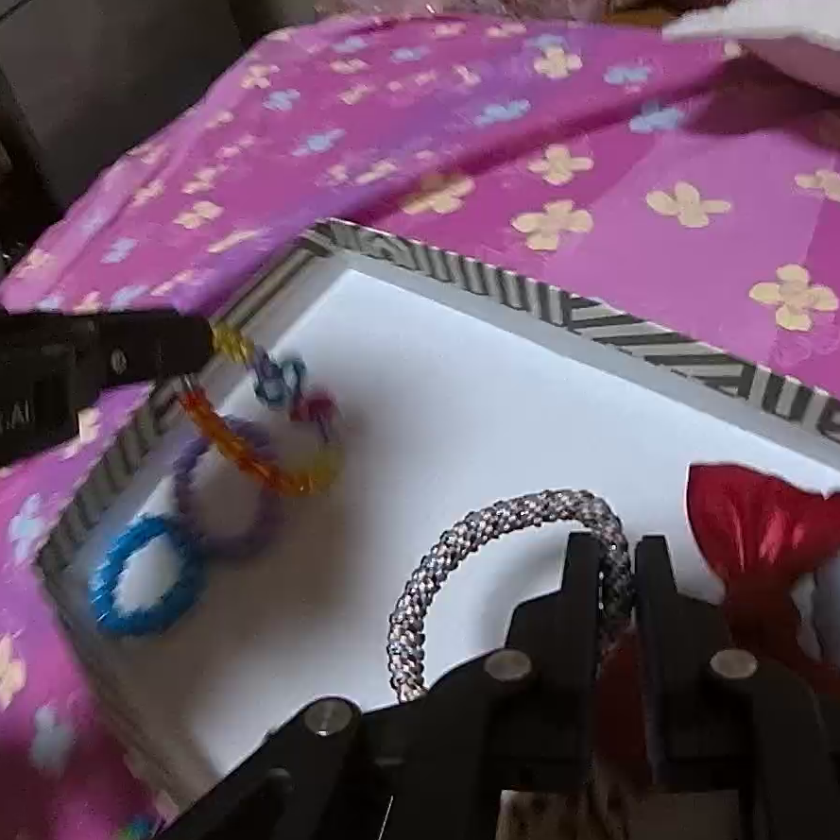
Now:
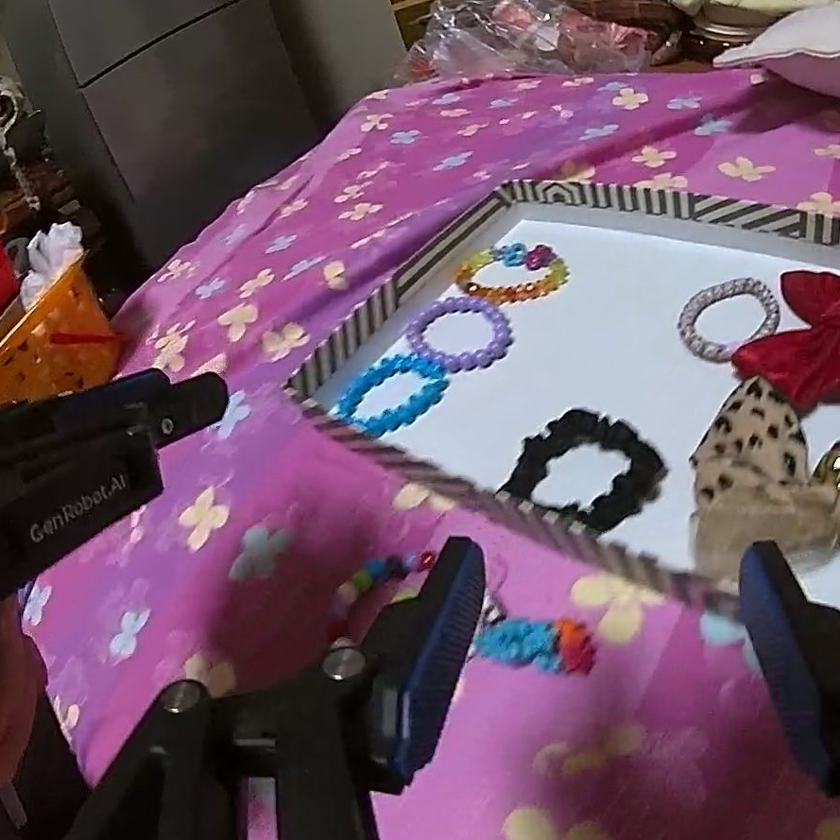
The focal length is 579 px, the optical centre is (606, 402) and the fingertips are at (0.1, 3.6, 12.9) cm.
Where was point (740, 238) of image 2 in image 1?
[641, 372]
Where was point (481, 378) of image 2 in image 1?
[239, 582]
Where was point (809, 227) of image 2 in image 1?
[756, 386]
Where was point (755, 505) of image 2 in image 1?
out of view
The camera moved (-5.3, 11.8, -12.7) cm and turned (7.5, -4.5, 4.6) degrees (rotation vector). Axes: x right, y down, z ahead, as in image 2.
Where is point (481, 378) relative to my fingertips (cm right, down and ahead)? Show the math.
In image 1: (239, 582)
Lens distortion: too large to triangulate
Estimated depth ≈ 31.4 cm
Right of the camera = (x - centre x) · depth / focal length = (481 - 606) · 31.4 / 579 = -6.8 cm
Down from the camera = (y - centre y) · depth / focal length = (378 - 402) · 31.4 / 579 = -1.3 cm
Offset = (right, down, depth) - fingertips = (-6.8, -1.3, 31.4) - (0.1, 3.6, 12.9) = (-6.9, -4.9, 18.5) cm
Would the fingertips close on that exact spot? no
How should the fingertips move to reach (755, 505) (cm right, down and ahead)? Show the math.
In image 1: out of view, so can't triangulate
Estimated depth ≈ 19.6 cm
Right of the camera ≈ 5.2 cm
Down from the camera ≈ 3.6 cm
Offset = (right, down, depth) - fingertips = (5.2, 3.6, 19.6) - (0.1, 3.6, 12.9) = (5.1, 0.0, 6.7) cm
Would the fingertips close on that exact spot? no
